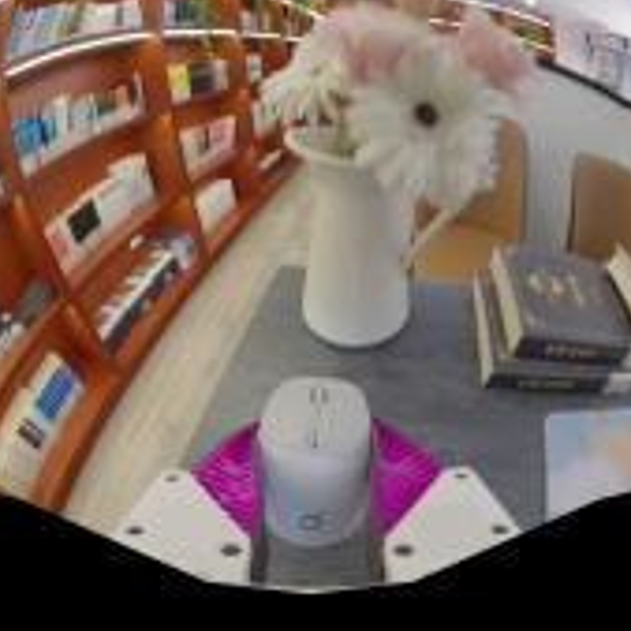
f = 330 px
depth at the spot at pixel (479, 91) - 16.0 centimeters.
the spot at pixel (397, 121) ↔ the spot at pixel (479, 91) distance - 6.9 centimeters.
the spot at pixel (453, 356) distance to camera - 34.1 centimeters.
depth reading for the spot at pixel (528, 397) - 28.8 centimeters.
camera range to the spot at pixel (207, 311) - 159.2 centimeters.
